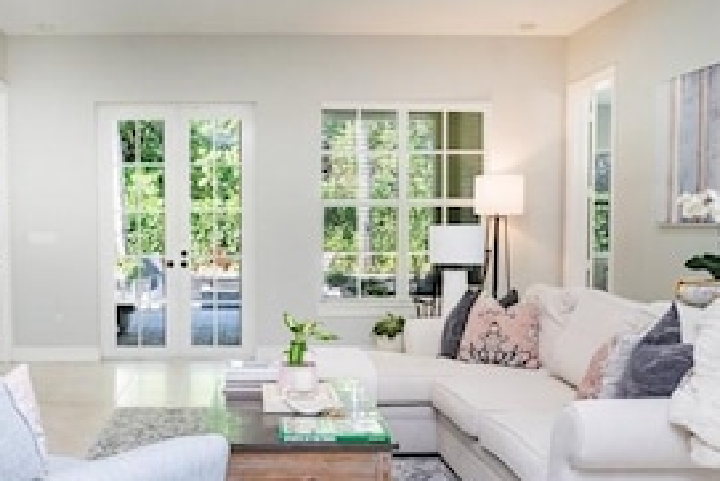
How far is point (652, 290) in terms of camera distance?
5.53 meters

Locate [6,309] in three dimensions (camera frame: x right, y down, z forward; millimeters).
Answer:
(-3076, 601, 5999)

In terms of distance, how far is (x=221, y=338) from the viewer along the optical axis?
652cm

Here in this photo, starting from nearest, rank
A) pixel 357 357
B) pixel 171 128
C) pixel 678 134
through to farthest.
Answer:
pixel 357 357, pixel 678 134, pixel 171 128

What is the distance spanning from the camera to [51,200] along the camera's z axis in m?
6.10

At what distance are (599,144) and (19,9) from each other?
4.73 meters

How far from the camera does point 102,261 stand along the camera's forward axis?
20.4 feet

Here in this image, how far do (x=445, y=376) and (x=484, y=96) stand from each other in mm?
3644

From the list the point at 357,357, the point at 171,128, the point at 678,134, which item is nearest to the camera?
the point at 357,357

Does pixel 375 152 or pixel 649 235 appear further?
pixel 375 152

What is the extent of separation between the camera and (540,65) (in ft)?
22.6

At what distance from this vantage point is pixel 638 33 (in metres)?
5.75

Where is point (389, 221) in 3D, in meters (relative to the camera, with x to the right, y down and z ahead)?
(0.21, -0.15, 6.72)

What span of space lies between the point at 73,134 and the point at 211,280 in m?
1.75

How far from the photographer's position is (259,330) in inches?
254

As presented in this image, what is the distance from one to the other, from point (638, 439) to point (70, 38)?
18.1 ft

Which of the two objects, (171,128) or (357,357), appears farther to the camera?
(171,128)

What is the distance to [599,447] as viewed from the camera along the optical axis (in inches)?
90.9

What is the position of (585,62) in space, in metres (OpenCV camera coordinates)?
(1.79, -1.46, 6.55)

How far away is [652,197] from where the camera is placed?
5.53m

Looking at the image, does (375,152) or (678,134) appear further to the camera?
(375,152)

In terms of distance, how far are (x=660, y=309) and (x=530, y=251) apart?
3557 mm

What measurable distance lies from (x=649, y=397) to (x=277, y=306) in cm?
429
